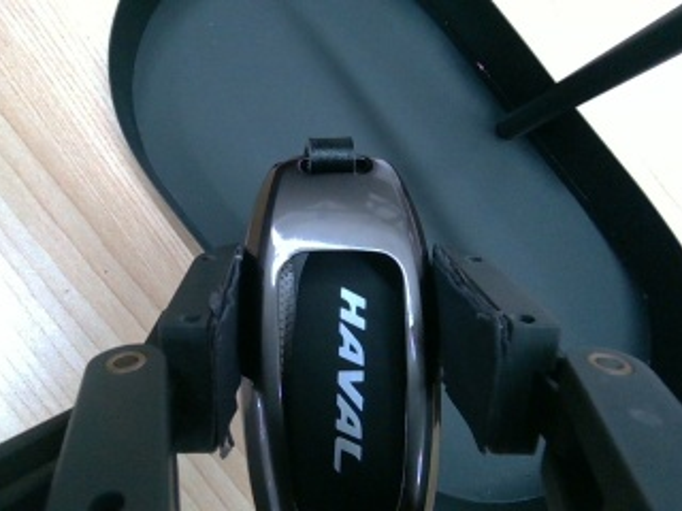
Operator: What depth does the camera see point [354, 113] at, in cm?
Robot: I'd estimate 21.4 centimetres.
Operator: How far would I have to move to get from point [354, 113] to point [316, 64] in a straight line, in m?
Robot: About 0.029 metres.
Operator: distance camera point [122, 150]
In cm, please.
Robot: Estimated at 19.6 centimetres.
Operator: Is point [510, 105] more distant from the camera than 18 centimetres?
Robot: Yes.
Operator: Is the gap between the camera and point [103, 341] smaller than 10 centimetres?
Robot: No.
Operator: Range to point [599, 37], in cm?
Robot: Close to 23.6 centimetres.
